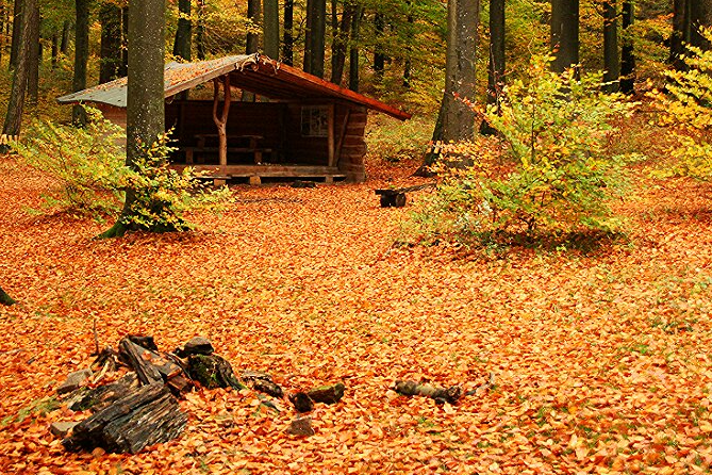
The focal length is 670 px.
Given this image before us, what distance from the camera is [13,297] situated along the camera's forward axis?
675 cm

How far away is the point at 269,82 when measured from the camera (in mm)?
15936

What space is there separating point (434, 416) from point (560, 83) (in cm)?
485

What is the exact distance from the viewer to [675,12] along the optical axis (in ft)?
60.5

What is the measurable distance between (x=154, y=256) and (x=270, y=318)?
298 centimetres

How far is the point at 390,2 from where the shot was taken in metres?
20.9

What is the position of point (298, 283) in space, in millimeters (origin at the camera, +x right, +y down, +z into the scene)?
(-671, 504, 7715)

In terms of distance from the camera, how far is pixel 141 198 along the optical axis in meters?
9.46

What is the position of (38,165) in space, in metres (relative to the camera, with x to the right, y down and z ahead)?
(-5.31, -1.18, 10.71)

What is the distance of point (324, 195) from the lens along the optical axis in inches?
574

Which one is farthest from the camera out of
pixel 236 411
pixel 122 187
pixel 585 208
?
pixel 122 187

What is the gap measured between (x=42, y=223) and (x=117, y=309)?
17.2 feet

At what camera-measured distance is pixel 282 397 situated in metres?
4.91

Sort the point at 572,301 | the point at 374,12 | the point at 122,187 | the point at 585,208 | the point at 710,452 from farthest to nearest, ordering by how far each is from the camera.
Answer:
the point at 374,12 > the point at 122,187 > the point at 585,208 > the point at 572,301 > the point at 710,452

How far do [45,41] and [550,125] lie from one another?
28.0 meters

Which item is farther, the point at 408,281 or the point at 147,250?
the point at 147,250

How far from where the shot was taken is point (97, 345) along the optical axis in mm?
5396

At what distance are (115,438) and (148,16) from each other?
674 centimetres

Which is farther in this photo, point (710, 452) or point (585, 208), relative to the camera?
point (585, 208)

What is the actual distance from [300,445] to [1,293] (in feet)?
12.5

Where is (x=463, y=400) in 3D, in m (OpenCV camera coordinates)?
(0.70, 1.08, 4.87)

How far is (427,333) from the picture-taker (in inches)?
240
